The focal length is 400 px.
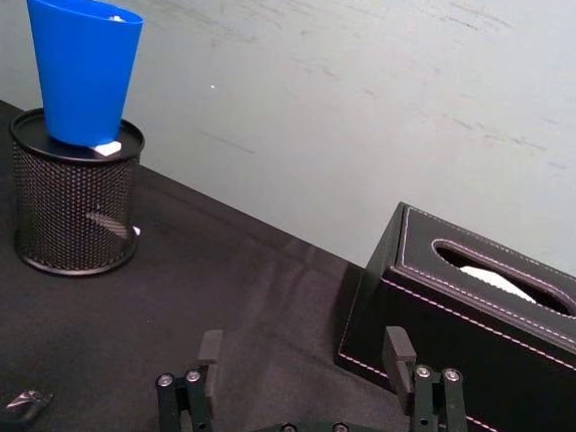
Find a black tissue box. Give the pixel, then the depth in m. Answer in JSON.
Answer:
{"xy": [476, 322], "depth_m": 0.255}

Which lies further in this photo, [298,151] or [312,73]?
[298,151]

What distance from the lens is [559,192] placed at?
630 mm

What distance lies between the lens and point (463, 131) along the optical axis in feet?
2.073

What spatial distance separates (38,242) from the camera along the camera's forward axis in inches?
10.57

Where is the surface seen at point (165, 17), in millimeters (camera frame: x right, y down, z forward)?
(-218, -354, 689)

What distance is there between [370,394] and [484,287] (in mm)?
110

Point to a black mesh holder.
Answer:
(76, 203)

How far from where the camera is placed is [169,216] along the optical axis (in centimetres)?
39.1

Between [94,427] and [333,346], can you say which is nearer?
[94,427]

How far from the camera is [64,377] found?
0.220 m

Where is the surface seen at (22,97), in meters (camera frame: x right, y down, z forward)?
(-0.589, -0.263, 0.846)

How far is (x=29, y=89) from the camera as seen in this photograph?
0.833 metres

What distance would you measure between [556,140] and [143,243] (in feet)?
1.996

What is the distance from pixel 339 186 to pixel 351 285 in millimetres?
353

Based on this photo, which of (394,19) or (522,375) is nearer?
(522,375)

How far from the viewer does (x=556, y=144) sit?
1.986ft

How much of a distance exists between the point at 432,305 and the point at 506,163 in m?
0.474

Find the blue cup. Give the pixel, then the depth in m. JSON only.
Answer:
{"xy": [82, 68], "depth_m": 0.218}

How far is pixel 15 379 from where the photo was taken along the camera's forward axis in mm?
209
